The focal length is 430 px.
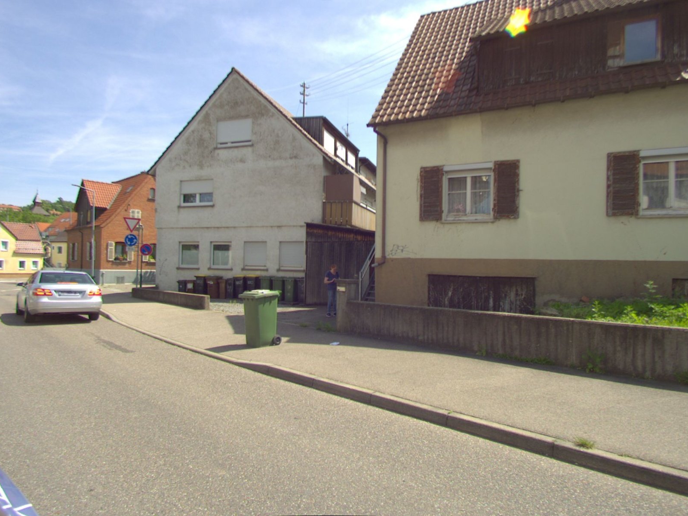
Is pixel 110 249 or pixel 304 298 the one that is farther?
pixel 110 249

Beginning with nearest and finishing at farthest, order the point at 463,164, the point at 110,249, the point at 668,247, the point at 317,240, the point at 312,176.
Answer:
the point at 668,247 < the point at 463,164 < the point at 317,240 < the point at 312,176 < the point at 110,249

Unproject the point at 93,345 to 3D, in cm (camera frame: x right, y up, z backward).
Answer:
(-554, -187, -928)

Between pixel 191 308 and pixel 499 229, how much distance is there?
10.8m

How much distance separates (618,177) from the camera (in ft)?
30.1

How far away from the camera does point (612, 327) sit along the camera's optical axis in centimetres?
597

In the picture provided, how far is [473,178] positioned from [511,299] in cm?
296

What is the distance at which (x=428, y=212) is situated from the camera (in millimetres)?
10840

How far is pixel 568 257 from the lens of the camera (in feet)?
31.5

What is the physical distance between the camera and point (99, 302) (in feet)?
37.5

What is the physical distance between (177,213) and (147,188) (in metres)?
18.1

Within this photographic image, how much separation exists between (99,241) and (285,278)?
22557 mm

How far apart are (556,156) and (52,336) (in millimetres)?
12648

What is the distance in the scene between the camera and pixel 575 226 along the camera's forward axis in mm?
9553

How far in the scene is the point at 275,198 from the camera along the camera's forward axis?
64.6ft

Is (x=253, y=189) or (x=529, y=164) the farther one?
(x=253, y=189)

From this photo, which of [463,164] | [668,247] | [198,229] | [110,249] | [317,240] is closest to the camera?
[668,247]

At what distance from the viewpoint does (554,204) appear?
9.73 meters

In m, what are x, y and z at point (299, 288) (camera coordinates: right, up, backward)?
(-1.93, -1.26, -18.32)

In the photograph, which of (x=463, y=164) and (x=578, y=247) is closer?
(x=578, y=247)

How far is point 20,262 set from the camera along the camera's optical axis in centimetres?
5762

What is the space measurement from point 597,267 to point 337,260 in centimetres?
964

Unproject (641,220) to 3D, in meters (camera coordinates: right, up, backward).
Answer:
(6.09, 0.75, -9.03)
